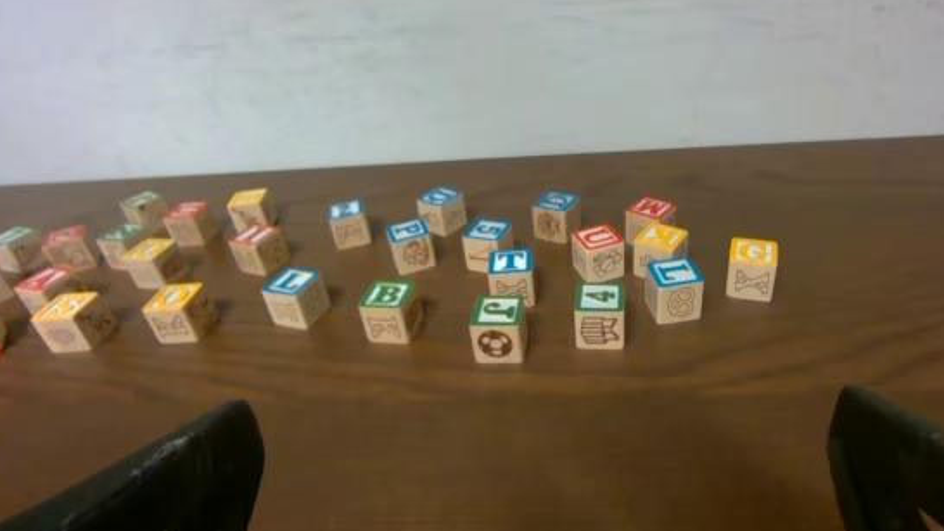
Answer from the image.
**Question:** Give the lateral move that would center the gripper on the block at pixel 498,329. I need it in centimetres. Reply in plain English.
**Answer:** 2.2 centimetres left, more or less.

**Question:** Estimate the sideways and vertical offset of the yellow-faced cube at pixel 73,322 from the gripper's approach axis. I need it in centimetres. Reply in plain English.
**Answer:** In the end effector's frame, pointing the fingers straight at the yellow-faced cube at pixel 73,322 calls for a shift of 31.4 centimetres left and 13.4 centimetres down.

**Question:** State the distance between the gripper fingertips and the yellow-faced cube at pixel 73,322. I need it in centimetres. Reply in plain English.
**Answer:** Around 42.1 centimetres to the yellow-faced cube at pixel 73,322.

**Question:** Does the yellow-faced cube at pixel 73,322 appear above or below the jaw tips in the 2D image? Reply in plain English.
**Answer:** In the 2D image, the yellow-faced cube at pixel 73,322 is above the jaw tips.

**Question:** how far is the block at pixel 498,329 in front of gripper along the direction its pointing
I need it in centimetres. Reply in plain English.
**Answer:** Estimated 21.2 centimetres.

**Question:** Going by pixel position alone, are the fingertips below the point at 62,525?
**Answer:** No.

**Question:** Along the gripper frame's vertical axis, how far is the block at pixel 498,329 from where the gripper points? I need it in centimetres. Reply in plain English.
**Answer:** The up/down offset of the block at pixel 498,329 from the tool axis, in gripper coordinates, is 11.5 centimetres down.

